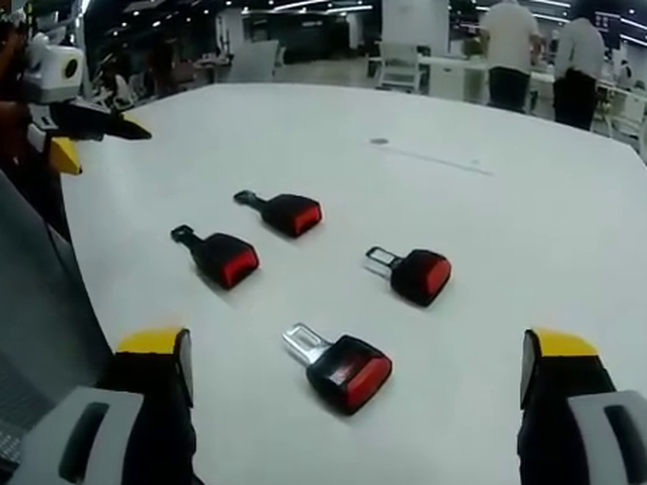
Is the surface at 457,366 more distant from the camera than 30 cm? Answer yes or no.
no
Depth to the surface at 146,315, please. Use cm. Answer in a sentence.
The surface at 146,315 has a depth from the camera of 28.1 cm.
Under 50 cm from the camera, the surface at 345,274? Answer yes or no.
yes
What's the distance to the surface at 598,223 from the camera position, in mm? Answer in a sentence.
From where the picture was taken, the surface at 598,223 is about 346 mm away.
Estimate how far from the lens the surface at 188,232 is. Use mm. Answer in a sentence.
The surface at 188,232 lies at roughly 395 mm from the camera.
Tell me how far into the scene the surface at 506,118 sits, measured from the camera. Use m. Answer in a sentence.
The depth of the surface at 506,118 is 0.872 m.
